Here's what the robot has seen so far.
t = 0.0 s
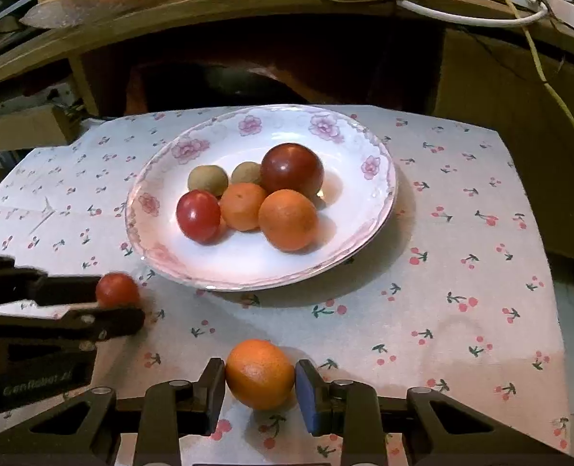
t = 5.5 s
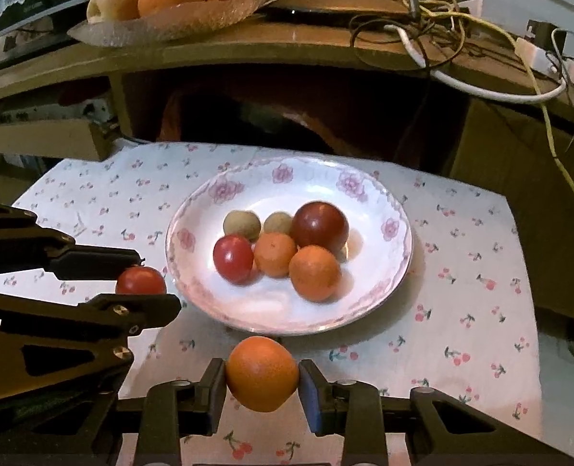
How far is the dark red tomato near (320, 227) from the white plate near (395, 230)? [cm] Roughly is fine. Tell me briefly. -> roughly 6 cm
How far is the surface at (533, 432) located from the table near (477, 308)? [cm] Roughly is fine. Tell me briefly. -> Straight line: 10 cm.
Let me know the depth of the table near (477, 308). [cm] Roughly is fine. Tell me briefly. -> Roughly 24 cm.
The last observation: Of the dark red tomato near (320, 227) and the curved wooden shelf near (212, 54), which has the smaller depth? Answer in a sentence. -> The dark red tomato is in front.
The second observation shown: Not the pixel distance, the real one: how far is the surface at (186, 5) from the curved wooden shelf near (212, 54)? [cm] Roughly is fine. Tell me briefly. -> Approximately 6 cm.
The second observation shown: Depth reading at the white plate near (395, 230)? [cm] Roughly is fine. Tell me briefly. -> About 26 cm.
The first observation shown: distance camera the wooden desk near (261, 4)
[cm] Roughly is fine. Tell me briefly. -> Looks like 27 cm.
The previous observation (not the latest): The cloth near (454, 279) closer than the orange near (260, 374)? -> No
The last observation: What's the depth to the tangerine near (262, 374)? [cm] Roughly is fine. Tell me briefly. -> Maybe 12 cm.
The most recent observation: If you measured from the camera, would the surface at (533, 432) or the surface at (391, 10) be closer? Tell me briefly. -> The surface at (533, 432).
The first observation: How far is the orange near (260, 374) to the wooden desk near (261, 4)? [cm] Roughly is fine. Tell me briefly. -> About 30 cm, straight-line.
